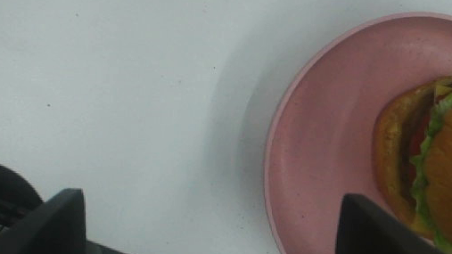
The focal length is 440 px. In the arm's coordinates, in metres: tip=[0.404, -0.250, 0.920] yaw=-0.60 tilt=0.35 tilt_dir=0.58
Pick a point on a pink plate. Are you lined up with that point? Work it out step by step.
Pink plate: pixel (318, 150)
Spot straight below the gripper: (173, 145)
Error right in the image: about 0.095 m
Error up in the image: about -0.003 m
Image right, in the arm's axes = (cos(yaw), sin(yaw)) = (cos(-0.60), sin(-0.60)) = (0.825, -0.565)
Image up, in the arm's axes = (-sin(yaw), cos(yaw)) = (0.565, 0.825)
Move = error right * image right + error up * image up = 0.095 * (0.825, -0.565) + (-0.003) * (0.565, 0.825) = (0.077, -0.056) m
Target = tip + move = (0.404, -0.250) + (0.077, -0.056) = (0.481, -0.306) m
Distance to move = sqrt(0.077^2 + (-0.056)^2) = 0.095 m
Lined up (within 0.02 m)? 0.095 >= 0.02, so no
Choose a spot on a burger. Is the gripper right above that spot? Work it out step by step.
Burger: pixel (437, 135)
Spot straight below the gripper: (173, 145)
Error right in the image: about 0.138 m
Error up in the image: about 0.013 m
Image right, in the arm's axes = (cos(yaw), sin(yaw)) = (cos(-0.60), sin(-0.60)) = (0.825, -0.565)
Image up, in the arm's axes = (-sin(yaw), cos(yaw)) = (0.565, 0.825)
Move = error right * image right + error up * image up = 0.138 * (0.825, -0.565) + 0.013 * (0.565, 0.825) = (0.121, -0.067) m
Target = tip + move = (0.404, -0.250) + (0.121, -0.067) = (0.525, -0.317) m
Distance to move = sqrt(0.121^2 + (-0.067)^2) = 0.138 m
Lined up (within 0.02 m)? 0.138 >= 0.02, so no
